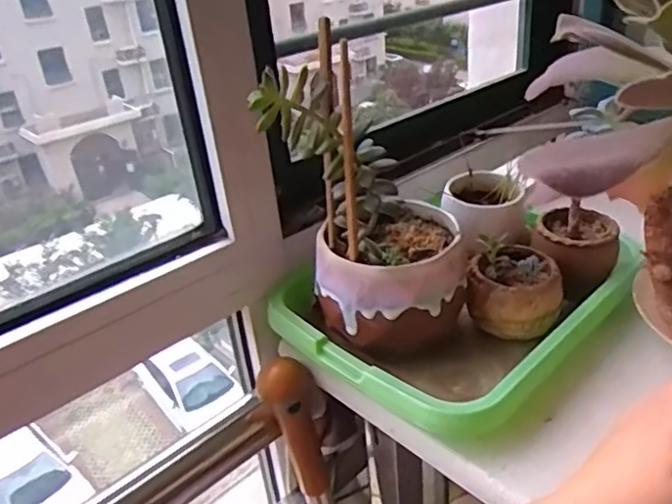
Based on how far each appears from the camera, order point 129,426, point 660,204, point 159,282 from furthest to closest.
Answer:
point 129,426 → point 159,282 → point 660,204

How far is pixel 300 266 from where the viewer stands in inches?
23.31

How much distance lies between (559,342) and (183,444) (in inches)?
13.04

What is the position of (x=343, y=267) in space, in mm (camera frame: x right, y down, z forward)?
(7, 12, 477)

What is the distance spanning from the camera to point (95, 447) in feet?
2.691

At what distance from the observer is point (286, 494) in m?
0.670

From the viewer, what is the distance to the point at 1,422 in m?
0.461

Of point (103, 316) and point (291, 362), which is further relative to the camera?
point (291, 362)

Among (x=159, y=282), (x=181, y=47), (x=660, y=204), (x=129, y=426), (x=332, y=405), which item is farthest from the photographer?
(x=129, y=426)

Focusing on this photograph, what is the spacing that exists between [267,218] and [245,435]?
0.197 meters

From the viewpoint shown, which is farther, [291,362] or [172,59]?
[291,362]

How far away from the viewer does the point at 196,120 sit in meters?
0.489

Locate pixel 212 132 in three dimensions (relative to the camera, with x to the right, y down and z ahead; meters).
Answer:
(-0.100, -0.098, 0.498)

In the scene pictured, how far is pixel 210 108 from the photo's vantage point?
1.575 ft

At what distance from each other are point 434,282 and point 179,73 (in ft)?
0.844

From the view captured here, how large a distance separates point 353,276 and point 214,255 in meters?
0.134

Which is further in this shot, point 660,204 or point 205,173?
point 205,173

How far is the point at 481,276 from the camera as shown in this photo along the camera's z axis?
20.42 inches

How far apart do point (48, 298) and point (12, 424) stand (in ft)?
0.310

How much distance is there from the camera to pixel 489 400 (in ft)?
1.404

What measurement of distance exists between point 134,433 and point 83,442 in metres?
0.073

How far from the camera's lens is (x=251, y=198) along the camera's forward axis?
53.3 centimetres

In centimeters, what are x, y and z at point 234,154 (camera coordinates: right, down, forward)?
(-8.4, -8.2, 50.7)
